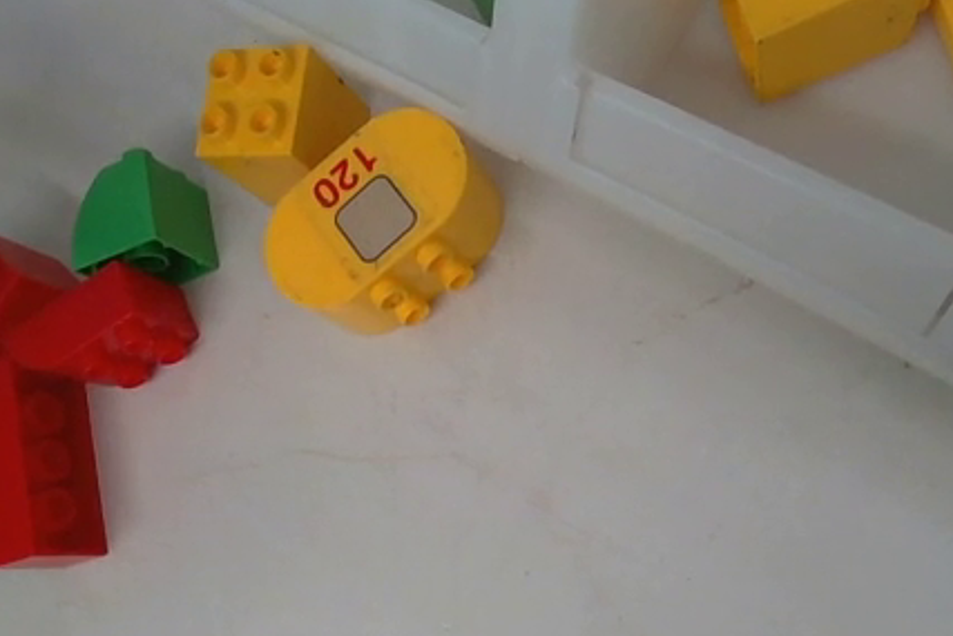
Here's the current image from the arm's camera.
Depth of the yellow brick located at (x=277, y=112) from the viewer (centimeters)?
23.2 cm
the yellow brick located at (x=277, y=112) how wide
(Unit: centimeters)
4.2 cm
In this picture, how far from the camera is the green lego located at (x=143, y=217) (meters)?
0.255 m
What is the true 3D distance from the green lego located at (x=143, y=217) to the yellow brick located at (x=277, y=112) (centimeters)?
5.4 cm
